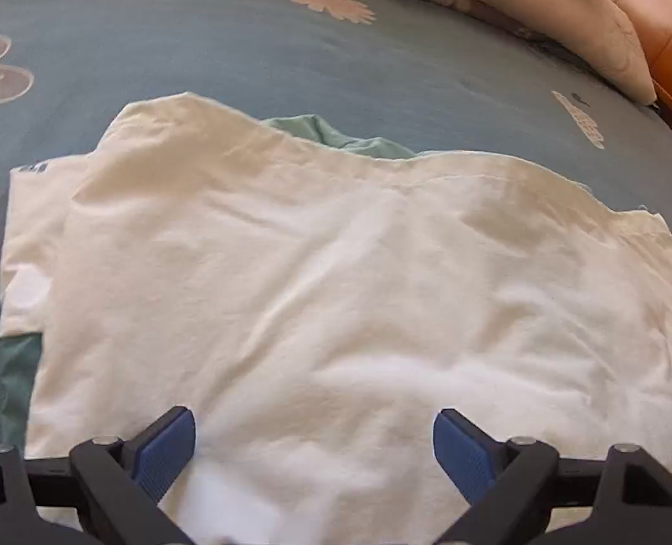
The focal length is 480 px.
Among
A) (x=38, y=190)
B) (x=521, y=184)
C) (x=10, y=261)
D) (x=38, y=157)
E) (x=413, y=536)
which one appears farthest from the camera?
(x=521, y=184)

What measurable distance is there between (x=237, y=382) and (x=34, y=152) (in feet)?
0.666

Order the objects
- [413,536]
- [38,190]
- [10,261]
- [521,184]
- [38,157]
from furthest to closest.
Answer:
[521,184] > [38,157] > [38,190] > [10,261] > [413,536]

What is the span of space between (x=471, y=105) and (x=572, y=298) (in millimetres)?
289

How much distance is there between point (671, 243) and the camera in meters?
0.386

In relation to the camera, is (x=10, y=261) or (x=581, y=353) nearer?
(x=10, y=261)

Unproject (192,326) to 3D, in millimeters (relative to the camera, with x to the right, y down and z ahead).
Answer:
(-55, 20, 176)

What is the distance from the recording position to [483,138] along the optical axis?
43.4cm

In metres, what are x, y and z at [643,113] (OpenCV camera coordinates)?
(0.668, -0.355, 0.844)

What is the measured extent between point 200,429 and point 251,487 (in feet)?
0.087

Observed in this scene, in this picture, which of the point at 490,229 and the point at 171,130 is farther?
the point at 490,229

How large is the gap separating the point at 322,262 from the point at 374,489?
0.102 metres

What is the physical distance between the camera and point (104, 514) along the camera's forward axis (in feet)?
0.214

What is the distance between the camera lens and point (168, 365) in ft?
0.530

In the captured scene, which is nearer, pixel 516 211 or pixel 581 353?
pixel 581 353

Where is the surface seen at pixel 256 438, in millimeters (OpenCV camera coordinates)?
(-27, 57, 156)

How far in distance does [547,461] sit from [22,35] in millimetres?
471

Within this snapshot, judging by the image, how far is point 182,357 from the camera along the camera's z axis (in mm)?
166

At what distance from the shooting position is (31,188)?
0.662 ft

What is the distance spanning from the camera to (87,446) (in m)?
0.088

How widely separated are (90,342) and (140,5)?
16.09 inches

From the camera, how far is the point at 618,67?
0.811m

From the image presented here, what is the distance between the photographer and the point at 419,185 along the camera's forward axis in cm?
27.8
